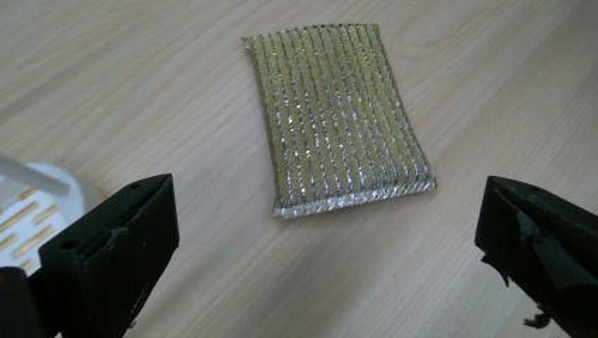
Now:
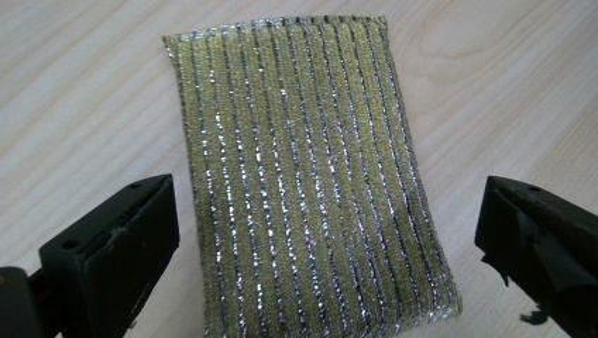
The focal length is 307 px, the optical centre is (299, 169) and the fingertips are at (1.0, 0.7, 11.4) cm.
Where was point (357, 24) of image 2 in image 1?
[360, 28]
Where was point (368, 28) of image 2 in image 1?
[368, 30]
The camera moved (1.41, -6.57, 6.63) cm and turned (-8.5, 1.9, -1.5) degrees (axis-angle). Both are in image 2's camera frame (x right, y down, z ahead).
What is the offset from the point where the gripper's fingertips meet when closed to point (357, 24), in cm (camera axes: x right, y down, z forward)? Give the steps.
Match in image 1: (360, 28)
Lens distortion: small
Without the rotation = (360, 28) rotated by (8.5, -1.9, 1.5) degrees = (359, -29)
Disparity in y = -29 − 24 = -53 px
Pixels from centre = -29 − 169 = -198 px
Depth = (focal length × move down − pixels from centre × move ahead) / disparity = (307 × (-6.57) − (-198) × 6.63) / (-53) = (-2016.99 − (-1312.74)) / (-53) = -704.25 / (-53) = 13.3 cm
Right of the camera = (x − centre x) × depth / focal length = (357 − 299) × 13.3 / 307 = 2.5 cm
Down from the camera = (y − centre y) × depth / focal length = (24 − 169) × 13.3 / 307 = -6.3 cm
From the fingertips = (right, down, depth) − fingertips = (2.5, -6.3, 13.3) − (1.0, 0.7, 11.4) = (1.5, -7.0, 1.9) cm
Is that point where the fingertips would close? no
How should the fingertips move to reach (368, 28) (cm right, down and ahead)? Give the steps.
Match in image 1: (368, 30)
Lens distortion: small
Without the rotation = (368, 30) rotated by (8.5, -1.9, 1.5) degrees = (367, -26)
Disparity in y = -26 − 28 = -54 px
Pixels from centre = -26 − 169 = -195 px
Depth = (focal length × move down − pixels from centre × move ahead) / disparity = (307 × (-6.57) − (-195) × 6.63) / (-54) = (-2016.99 − (-1292.85)) / (-54) = -724.14 / (-54) = 13.4 cm
Right of the camera = (x − centre x) × depth / focal length = (368 − 299) × 13.4 / 307 = 3.0 cm
Down from the camera = (y − centre y) × depth / focal length = (28 − 169) × 13.4 / 307 = -6.2 cm
From the fingertips = (right, down, depth) − fingertips = (3.0, -6.2, 13.4) − (1.0, 0.7, 11.4) = (2.0, -6.9, 2.0) cm
Is that point where the fingertips would close? no
